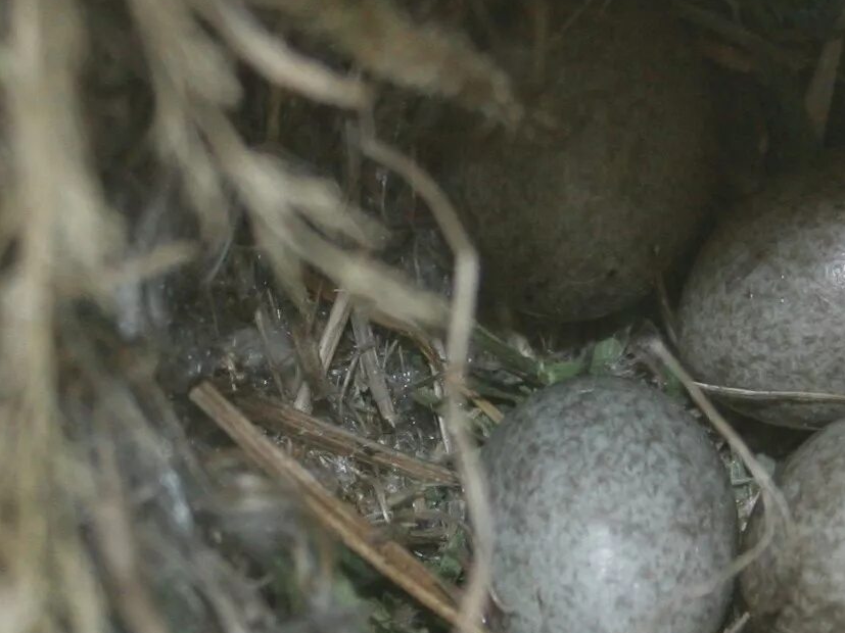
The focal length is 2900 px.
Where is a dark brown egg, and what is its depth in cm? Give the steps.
Location: (591, 168)
Endpoints: (515, 311), (670, 21)
Span in the image = √((670 − 515)² + (311 − 21)²) = 329 px
Actual span ≈ 2.1 cm
Distance from the camera = focal length × actual span ÷ span in the image = 2900 × 2.1 ÷ 329 = 18.5 cm
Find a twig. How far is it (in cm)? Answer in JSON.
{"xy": [455, 424], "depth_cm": 16.6}
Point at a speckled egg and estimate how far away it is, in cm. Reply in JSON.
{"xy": [608, 539], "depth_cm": 17.6}
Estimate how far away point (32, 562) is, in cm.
14.0
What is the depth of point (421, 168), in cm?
18.9
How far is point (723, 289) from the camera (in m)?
0.187
